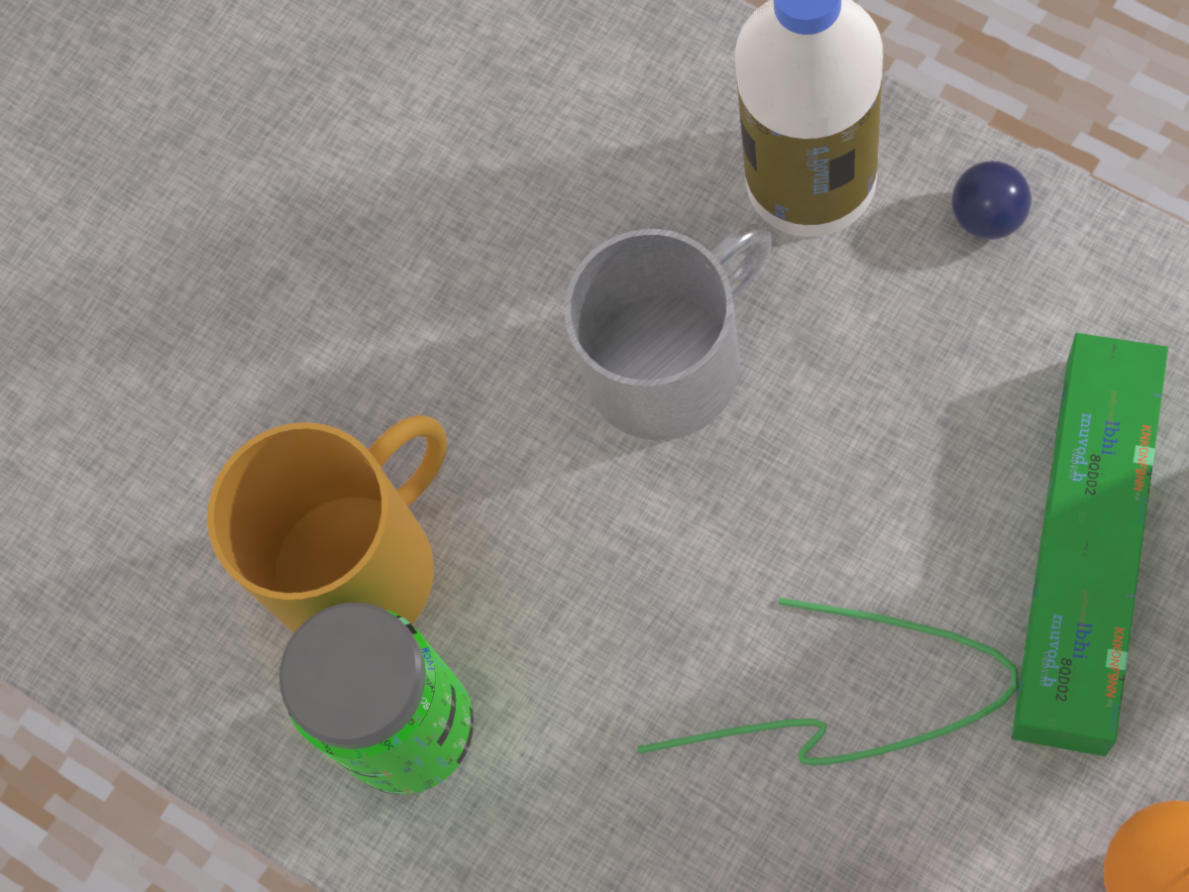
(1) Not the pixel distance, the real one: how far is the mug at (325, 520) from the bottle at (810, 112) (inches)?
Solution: My estimate is 12.6 inches.
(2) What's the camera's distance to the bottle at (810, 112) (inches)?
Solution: About 36.9 inches from the camera.
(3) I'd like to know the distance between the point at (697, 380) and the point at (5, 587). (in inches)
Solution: approx 14.7 inches
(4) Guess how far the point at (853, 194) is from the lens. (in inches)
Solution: Depth: 40.6 inches.
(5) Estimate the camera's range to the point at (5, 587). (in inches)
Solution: Somewhere near 41.4 inches.
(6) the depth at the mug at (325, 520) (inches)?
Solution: Looks like 41.0 inches.
